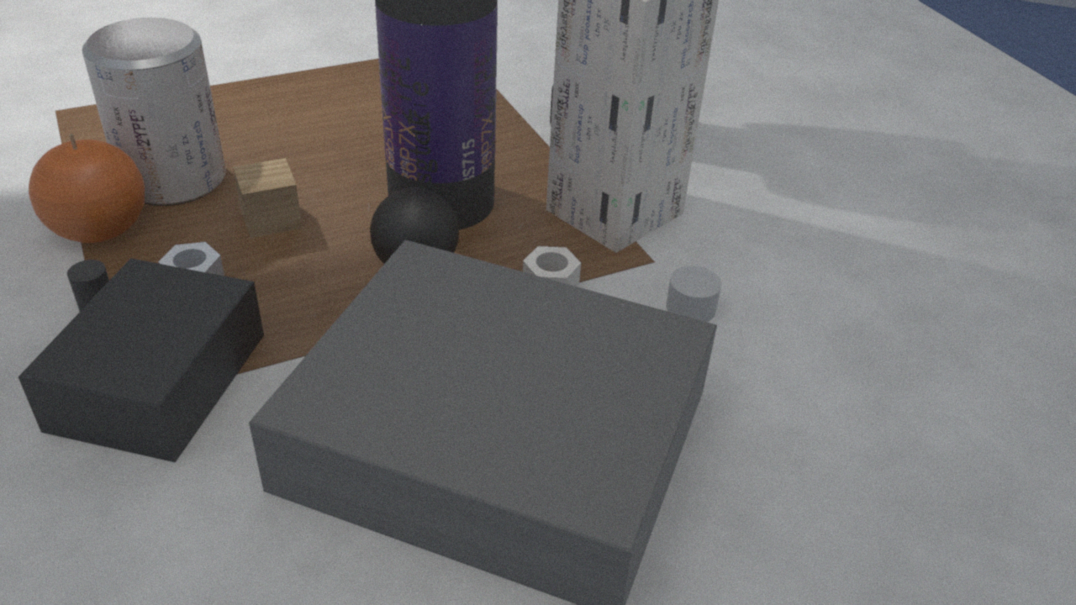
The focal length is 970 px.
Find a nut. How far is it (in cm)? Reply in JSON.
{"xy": [553, 265], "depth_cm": 63.5}
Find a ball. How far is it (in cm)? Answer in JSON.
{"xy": [413, 222], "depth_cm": 59.1}
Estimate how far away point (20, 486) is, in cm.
48.7
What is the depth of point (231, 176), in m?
0.712
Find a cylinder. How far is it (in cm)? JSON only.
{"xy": [693, 292], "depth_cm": 59.5}
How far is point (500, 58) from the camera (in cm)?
88.2
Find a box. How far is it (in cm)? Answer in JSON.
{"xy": [492, 421], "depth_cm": 46.3}
